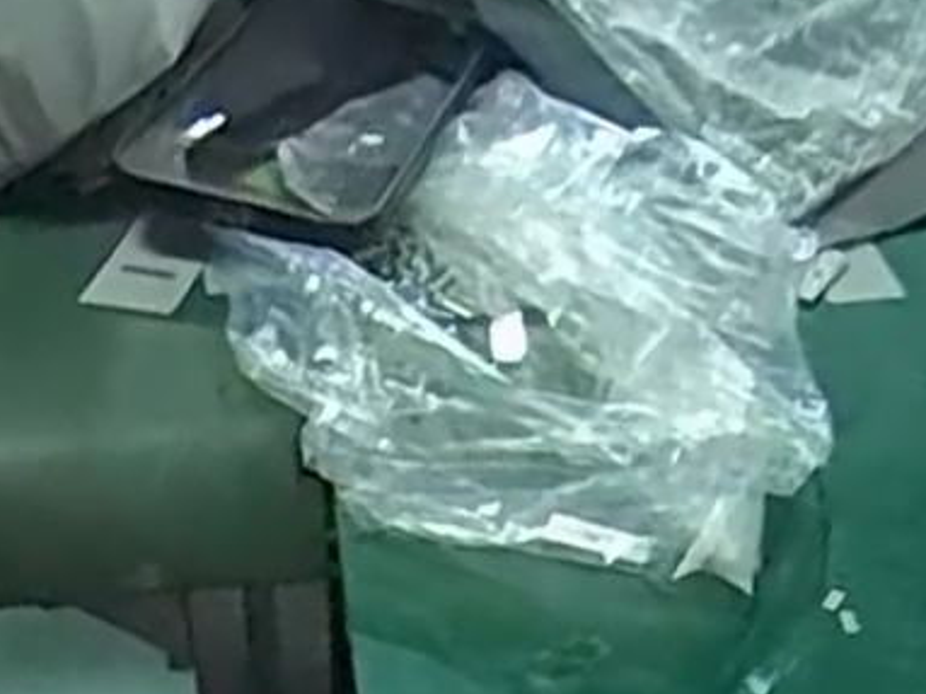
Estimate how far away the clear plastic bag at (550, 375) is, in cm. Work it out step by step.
Edge pixels: (210, 288), (796, 288)
Actual span ~ 14.4 cm
Apparent span = 796 - 210 = 586 px
Focal length ~ 1600 px
Distance from the camera = focal length * actual span / apparent span = 1600 * 14.4 / 586 = 39.3 cm
